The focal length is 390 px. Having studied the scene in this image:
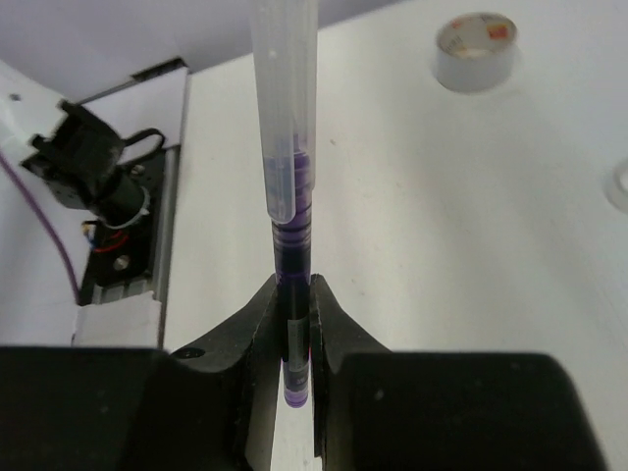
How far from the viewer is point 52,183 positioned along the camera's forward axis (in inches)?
14.88

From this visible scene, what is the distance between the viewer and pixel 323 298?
116 mm

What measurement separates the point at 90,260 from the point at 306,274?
0.453 meters

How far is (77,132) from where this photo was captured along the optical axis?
14.69 inches

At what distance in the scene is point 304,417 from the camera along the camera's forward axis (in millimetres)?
312

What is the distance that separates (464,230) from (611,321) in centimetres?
13.1

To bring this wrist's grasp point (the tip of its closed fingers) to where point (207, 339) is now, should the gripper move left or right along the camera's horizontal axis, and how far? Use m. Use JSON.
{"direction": "left", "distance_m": 0.018}

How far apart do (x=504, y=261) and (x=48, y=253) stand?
0.552 m

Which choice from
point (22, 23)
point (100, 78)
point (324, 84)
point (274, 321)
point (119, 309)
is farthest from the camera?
point (100, 78)

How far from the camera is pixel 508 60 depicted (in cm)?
42.0

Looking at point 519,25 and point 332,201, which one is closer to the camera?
point 332,201

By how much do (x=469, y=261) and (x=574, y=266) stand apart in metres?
0.081

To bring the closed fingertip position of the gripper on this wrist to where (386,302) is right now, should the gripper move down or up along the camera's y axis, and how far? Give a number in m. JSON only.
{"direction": "down", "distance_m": 0.038}

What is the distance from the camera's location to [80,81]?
67.0 cm

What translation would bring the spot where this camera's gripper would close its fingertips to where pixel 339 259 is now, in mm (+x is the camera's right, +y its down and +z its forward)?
(31, 1, 229)

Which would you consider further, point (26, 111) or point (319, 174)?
point (319, 174)

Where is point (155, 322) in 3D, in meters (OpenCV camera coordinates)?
(-0.165, 0.084, 0.397)

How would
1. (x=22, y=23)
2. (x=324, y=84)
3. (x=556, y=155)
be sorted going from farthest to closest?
(x=22, y=23)
(x=324, y=84)
(x=556, y=155)

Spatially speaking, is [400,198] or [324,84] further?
[324,84]

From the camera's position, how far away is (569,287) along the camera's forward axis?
0.306 meters

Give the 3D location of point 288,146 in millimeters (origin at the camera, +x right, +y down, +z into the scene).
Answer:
(-5, -19, 76)

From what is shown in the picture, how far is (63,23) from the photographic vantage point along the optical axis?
59.1cm

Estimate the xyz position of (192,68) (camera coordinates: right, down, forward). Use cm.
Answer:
(-21.6, -30.8, 67.9)

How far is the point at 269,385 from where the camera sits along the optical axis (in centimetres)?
9.6

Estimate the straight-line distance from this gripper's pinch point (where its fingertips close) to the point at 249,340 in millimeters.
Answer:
66

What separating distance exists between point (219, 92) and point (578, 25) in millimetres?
480

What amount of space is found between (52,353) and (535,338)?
331mm
